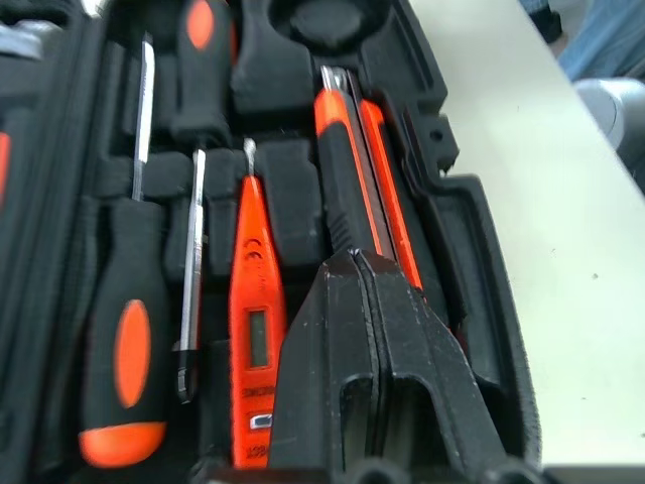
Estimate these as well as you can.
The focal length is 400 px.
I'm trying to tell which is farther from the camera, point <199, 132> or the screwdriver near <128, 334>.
point <199, 132>

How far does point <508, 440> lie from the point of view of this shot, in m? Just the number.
0.11

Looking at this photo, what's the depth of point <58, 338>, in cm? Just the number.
12

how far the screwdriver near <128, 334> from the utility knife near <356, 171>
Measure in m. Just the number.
0.09

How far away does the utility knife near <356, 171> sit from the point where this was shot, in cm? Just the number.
14

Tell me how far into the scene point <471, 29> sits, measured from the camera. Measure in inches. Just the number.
8

